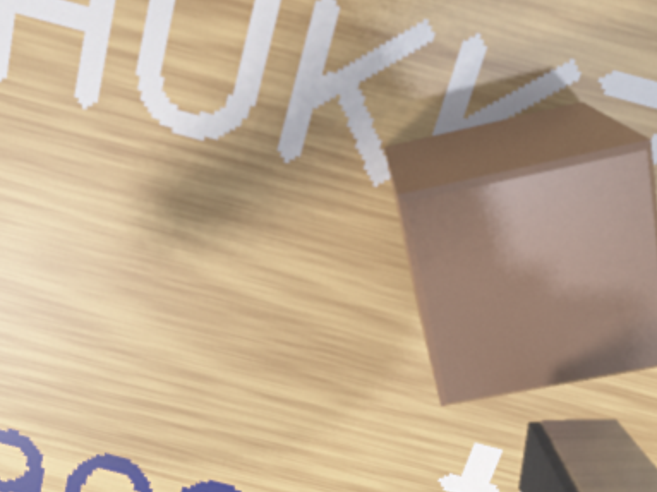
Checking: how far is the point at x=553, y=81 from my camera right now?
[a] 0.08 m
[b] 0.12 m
b

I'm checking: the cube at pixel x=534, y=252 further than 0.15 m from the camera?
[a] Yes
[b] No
b

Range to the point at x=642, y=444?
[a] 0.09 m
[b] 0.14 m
b

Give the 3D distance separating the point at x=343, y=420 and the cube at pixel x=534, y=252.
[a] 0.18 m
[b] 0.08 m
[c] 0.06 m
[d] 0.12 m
c

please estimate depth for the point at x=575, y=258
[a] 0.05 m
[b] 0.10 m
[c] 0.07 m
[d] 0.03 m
b

